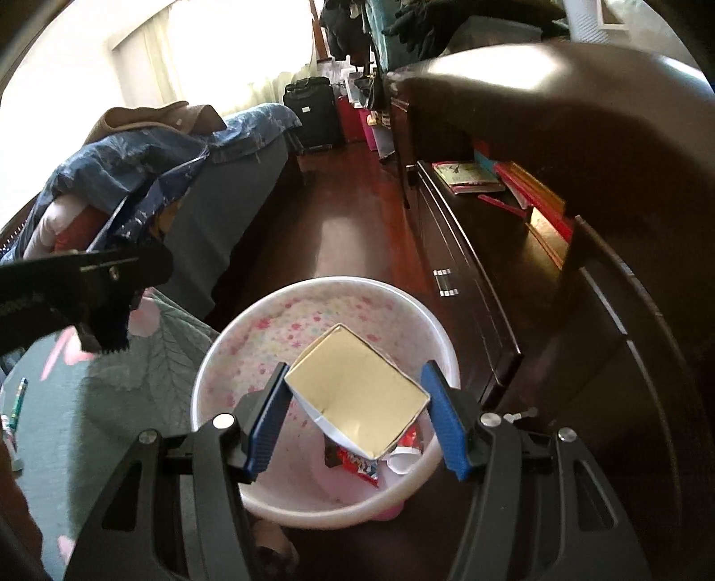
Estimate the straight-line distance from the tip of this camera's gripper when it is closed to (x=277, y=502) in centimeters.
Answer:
12.9

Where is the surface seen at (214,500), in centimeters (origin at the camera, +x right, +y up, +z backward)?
(-3.1, -4.4, -4.1)

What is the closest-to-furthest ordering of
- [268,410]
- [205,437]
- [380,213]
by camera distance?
[205,437], [268,410], [380,213]

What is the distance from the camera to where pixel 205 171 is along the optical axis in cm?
74.8

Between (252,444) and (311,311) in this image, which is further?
(311,311)

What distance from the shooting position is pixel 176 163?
1.899 feet

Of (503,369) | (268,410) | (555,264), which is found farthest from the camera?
(555,264)

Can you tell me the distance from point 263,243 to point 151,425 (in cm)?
116.9

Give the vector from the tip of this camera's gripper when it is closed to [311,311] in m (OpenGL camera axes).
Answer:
(-0.052, 0.021, -0.162)

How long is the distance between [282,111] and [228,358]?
5.848ft

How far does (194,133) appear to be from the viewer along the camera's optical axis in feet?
2.14

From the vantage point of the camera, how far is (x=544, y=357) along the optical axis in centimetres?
18.2

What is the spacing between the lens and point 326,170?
1.86m

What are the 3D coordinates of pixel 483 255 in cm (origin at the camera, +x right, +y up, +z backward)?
(17.5, 5.8, -35.7)

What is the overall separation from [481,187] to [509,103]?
38.2 cm

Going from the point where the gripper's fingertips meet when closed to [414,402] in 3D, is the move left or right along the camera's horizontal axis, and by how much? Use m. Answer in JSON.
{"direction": "right", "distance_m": 0.020}

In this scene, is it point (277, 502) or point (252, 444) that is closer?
point (252, 444)

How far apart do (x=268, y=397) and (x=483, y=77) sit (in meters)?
0.27

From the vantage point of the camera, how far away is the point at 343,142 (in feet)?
7.58

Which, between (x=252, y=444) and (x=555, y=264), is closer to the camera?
(x=252, y=444)

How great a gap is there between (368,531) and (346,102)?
2.73 m

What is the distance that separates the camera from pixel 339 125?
7.113 ft

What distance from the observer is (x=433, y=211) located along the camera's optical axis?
568 mm

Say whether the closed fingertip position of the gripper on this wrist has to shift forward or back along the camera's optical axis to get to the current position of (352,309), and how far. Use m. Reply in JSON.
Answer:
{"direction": "forward", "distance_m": 0.156}

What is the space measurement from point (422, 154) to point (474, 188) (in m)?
0.23

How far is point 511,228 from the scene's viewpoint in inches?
15.37

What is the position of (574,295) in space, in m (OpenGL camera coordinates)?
(0.135, 0.001, -0.134)
